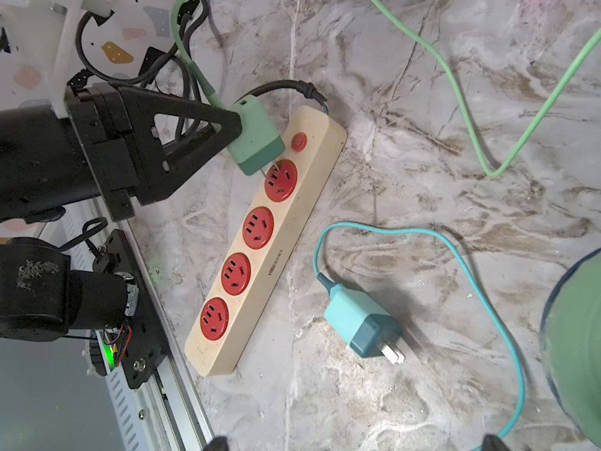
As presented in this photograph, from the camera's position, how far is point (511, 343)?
20.8 cm

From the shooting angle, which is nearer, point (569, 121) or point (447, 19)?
point (569, 121)

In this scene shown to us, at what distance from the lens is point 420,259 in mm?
259

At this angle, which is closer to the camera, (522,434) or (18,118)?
(522,434)

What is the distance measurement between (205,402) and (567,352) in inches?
13.54

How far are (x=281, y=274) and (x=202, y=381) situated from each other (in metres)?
0.139

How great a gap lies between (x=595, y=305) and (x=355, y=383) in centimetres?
19.7

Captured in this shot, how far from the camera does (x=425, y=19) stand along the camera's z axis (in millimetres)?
302

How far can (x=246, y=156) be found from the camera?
30.0 centimetres

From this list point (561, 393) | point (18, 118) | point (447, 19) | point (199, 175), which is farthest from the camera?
point (199, 175)

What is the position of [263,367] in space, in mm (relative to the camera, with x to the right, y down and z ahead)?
(-32, 123, 333)

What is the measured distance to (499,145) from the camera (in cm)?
24.0

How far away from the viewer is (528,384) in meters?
0.198

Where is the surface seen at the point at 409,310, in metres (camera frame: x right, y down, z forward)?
(0.083, 0.059, 0.256)

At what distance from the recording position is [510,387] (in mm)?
204

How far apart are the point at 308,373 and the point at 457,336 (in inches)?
5.17

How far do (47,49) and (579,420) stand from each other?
311 millimetres

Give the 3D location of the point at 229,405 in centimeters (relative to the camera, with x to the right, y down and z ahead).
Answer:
(-6.6, 16.2, 35.0)

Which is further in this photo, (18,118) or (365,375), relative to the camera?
(365,375)

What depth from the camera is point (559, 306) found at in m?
0.121

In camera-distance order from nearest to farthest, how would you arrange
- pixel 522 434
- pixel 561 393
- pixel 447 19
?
pixel 561 393 < pixel 522 434 < pixel 447 19

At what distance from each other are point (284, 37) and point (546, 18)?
0.261 metres

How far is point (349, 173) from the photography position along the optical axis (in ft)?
1.043
